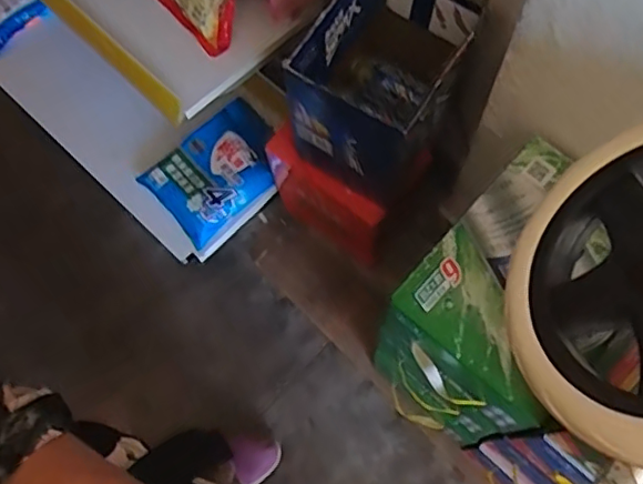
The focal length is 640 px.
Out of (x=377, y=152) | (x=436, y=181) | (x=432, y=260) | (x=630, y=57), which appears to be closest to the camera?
(x=630, y=57)

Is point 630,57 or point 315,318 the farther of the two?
point 315,318

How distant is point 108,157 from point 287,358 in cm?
89.5

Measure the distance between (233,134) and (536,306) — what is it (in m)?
1.05

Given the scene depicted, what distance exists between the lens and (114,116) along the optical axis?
173.8 cm

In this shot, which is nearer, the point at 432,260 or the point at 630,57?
the point at 630,57

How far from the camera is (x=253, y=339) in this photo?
4.113 ft

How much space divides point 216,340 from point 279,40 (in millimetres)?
602

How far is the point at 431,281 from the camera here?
0.72 metres

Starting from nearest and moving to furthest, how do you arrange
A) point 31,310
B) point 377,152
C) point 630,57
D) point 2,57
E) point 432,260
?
point 630,57
point 432,260
point 377,152
point 31,310
point 2,57

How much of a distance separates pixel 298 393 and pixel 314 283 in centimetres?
21.3

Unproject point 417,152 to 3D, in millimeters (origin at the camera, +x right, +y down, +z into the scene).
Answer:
(156, -145, 1037)

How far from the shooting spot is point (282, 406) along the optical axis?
122.2 cm

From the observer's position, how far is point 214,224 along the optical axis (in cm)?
122.8

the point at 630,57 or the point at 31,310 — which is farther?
the point at 31,310

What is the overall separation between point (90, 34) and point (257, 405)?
96.3cm

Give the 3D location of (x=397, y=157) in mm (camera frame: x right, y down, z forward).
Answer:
(121, -135, 1014)

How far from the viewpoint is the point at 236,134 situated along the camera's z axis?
1.26m

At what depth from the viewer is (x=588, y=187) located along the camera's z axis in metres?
0.29

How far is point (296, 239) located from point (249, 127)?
24.8cm

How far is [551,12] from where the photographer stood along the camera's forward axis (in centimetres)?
61.7

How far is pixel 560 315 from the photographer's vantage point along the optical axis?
27.3cm

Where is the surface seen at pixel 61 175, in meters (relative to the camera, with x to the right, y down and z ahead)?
(-0.541, -0.137, 1.325)
